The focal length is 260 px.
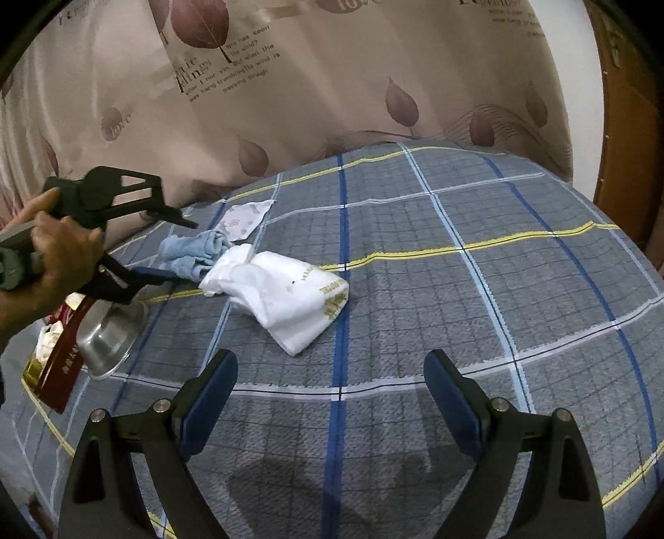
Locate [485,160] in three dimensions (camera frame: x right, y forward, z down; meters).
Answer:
(0.214, 0.277, -0.167)

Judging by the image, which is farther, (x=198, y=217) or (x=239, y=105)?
(x=198, y=217)

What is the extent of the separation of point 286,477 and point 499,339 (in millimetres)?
144

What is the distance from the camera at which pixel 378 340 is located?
0.15 m

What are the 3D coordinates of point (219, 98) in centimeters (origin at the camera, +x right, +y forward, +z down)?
(-17.5, 29.9, -28.9)

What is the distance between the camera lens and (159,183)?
195mm

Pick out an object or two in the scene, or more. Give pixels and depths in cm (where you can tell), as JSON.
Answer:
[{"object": "steel bowl", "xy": [110, 340]}, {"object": "dark red box", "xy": [62, 365]}, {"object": "grey plaid bedspread", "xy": [415, 257], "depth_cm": 20.1}]

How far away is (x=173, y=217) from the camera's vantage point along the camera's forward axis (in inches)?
8.67

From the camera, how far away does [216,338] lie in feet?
0.62

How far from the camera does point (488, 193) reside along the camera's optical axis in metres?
0.24

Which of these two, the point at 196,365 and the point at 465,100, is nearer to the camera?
the point at 196,365

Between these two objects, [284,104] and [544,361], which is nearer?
[544,361]

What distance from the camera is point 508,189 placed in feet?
0.76

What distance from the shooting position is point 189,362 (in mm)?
177

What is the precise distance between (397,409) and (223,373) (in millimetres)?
87

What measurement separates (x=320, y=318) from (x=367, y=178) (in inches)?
9.35

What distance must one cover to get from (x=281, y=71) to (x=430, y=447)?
438 mm

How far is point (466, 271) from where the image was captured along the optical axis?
0.572 ft
